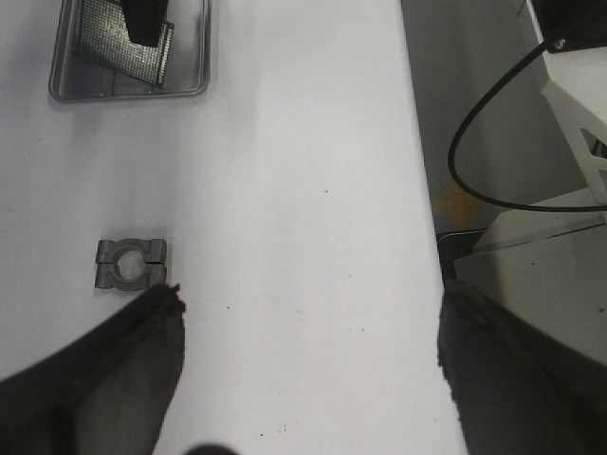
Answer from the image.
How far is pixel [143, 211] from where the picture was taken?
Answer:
Around 38.5 centimeters.
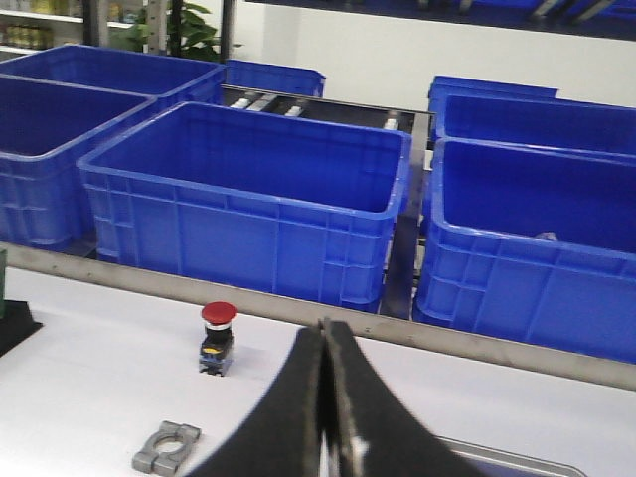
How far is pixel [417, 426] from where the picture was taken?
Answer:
Around 7.3 centimeters.
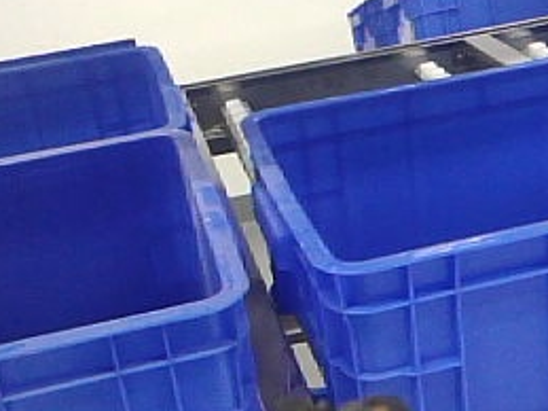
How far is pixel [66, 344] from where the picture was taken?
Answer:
Around 56.1 centimeters.
